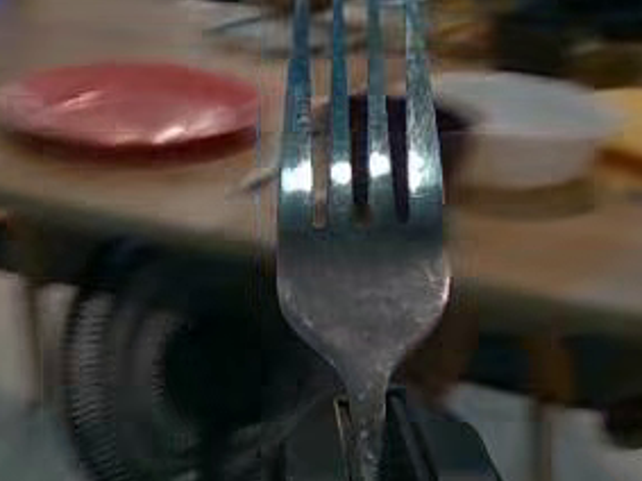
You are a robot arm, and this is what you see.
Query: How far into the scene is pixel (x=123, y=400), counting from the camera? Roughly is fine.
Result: 84 cm
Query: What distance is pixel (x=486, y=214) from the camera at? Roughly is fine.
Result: 56 cm
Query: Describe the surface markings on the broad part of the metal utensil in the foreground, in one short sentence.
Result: The dull grey metal is covered in fine scratches and small specks.
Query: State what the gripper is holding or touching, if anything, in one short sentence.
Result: The gripper appears to be holding a metal fork upright.
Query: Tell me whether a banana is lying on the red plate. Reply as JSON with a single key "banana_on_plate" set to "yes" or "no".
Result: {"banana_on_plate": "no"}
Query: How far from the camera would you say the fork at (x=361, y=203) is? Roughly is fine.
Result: 13 cm
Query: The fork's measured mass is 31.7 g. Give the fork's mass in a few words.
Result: 31.7 g
